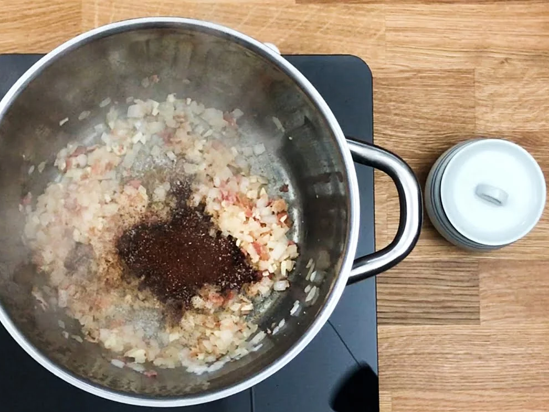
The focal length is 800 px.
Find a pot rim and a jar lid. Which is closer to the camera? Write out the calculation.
Pot rim: pixel (301, 84), depth ≈ 49.6 cm
Jar lid: pixel (492, 192), depth ≈ 57.1 cm
Compare the depths: 49.6 < 57.1
Closer: pot rim
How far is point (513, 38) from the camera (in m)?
0.63
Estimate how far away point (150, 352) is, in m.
0.57
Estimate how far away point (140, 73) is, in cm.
56.2
